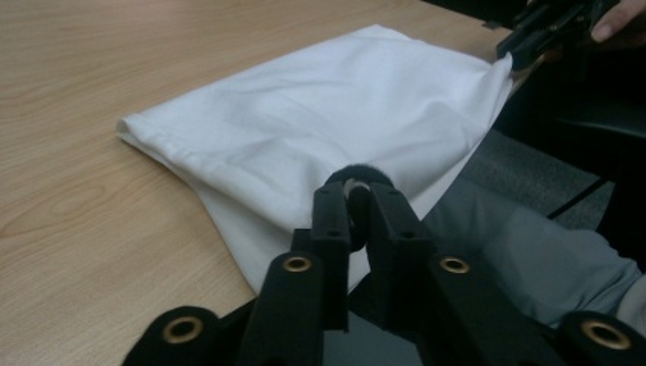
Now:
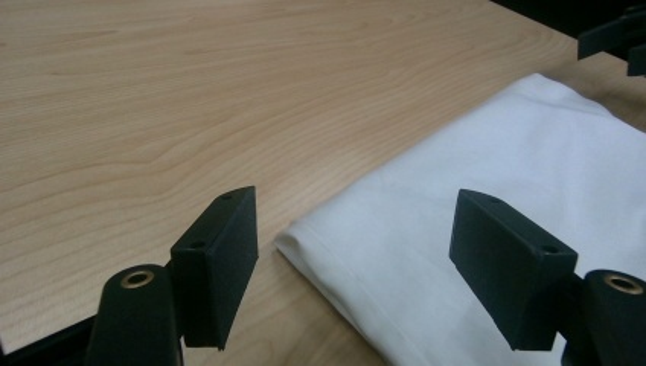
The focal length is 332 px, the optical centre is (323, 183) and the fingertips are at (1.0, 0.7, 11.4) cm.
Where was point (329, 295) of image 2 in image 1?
[149, 150]
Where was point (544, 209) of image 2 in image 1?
[348, 98]
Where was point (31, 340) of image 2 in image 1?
out of view
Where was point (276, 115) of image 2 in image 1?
[138, 65]
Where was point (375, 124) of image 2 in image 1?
[227, 65]
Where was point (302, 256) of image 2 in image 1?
[130, 132]
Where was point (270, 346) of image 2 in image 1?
[102, 189]
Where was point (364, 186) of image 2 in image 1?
[193, 93]
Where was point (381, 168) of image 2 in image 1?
[212, 83]
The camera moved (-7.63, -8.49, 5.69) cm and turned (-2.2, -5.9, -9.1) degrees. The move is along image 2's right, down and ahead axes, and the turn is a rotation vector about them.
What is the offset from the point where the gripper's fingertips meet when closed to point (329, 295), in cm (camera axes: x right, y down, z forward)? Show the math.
Same point in image 1: (149, 150)
Lens distortion: small
Without the rotation = (149, 150) rotated by (2.2, 5.9, 9.1) degrees = (197, 115)
Disparity in y = 115 - 295 = -180 px
Pixels from centre = 115 - 183 = -68 px
Depth = (focal length * move down - pixels from centre * move ahead) / disparity = (332 * (-8.49) - (-68) * 5.69) / (-180) = (-2818.68 - (-386.92)) / (-180) = -2431.76 / (-180) = 13.5 cm
Right of the camera = (x - centre x) * depth / focal length = (329 - 323) * 13.5 / 332 = 0.2 cm
Down from the camera = (y - centre y) * depth / focal length = (295 - 183) * 13.5 / 332 = 4.6 cm
From the fingertips = (right, down, depth) - fingertips = (0.2, 4.6, 13.5) - (1.0, 0.7, 11.4) = (-0.8, 3.9, 2.1) cm
Between the fingers? no
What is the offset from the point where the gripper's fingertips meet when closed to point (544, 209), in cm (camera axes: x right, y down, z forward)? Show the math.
Same point in image 1: (348, 98)
Lens distortion: small
Without the rotation = (348, 98) rotated by (2.2, 5.9, 9.1) degrees = (398, 91)
Disparity in x = 398 - 544 = -146 px
Pixels from centre = 398 - 323 = 75 px
Depth = (focal length * move right - pixels from centre * move ahead) / disparity = (332 * (-7.63) - 75 * 5.69) / (-146) = (-2533.16 - 426.75) / (-146) = -2959.91 / (-146) = 20.3 cm
Right of the camera ~ 13.7 cm
Down from the camera ~ 1.6 cm
From the fingertips = (right, down, depth) - fingertips = (13.7, 1.6, 20.3) - (1.0, 0.7, 11.4) = (12.7, 0.9, 8.9) cm
Between the fingers? no
